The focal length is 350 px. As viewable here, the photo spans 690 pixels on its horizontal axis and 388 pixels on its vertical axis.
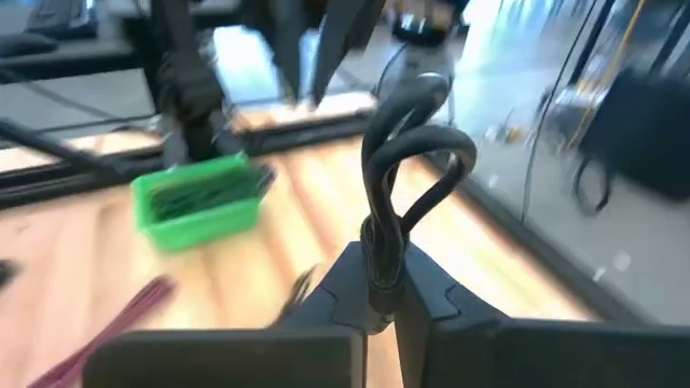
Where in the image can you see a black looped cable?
(404, 162)

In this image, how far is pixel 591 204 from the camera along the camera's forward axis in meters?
1.903

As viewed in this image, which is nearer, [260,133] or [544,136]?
[260,133]

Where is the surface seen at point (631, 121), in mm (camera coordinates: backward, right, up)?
(-1972, 1644, 423)

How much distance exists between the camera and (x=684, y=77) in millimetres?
1863

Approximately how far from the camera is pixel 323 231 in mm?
495

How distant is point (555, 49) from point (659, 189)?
286.2cm

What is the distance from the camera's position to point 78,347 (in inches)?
13.85

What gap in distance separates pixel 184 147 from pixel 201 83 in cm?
12.1

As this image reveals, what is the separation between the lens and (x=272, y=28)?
0.620 ft

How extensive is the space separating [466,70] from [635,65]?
1648mm

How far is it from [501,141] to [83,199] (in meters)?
2.460

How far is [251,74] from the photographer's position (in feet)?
10.484

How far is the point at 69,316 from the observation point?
377 millimetres

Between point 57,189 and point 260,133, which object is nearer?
point 57,189

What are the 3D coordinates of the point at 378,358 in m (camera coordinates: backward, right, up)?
(-0.359, 0.038, -0.167)

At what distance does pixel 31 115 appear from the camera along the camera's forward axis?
2.424 m

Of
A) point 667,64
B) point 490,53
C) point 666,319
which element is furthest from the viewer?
point 490,53
